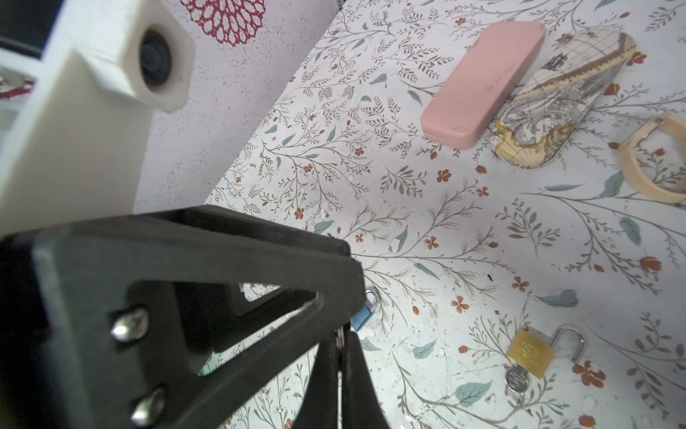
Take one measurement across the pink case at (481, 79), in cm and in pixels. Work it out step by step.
Actual span: about 7.3 cm
Opposite edges: (459, 63), (507, 97)
Span in the image = sqrt((507 - 459)^2 + (97 - 63)^2) = 59 px
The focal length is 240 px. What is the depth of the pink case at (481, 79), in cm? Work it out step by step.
Depth = focal length * actual span / span in the image = 240 * 7.3 / 59 = 29.7 cm
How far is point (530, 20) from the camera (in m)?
0.320
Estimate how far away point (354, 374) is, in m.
0.071
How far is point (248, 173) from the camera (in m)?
0.463
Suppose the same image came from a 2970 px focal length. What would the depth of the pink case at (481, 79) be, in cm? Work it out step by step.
Depth = focal length * actual span / span in the image = 2970 * 7.3 / 59 = 367.5 cm
